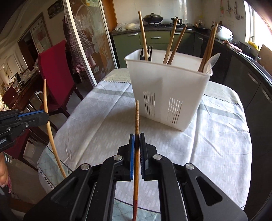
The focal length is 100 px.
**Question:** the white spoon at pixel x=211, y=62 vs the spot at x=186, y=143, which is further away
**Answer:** I think the spot at x=186, y=143.

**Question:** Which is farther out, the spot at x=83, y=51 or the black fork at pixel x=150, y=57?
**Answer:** It's the spot at x=83, y=51.

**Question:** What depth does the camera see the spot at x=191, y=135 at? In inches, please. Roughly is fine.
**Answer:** Roughly 8 in.

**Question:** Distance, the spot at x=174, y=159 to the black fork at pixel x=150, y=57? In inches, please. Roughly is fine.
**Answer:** I get 8 in.

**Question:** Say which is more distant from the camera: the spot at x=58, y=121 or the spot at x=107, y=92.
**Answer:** I think the spot at x=58, y=121.

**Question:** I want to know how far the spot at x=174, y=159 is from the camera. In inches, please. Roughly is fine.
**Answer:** I'd estimate 7 in.

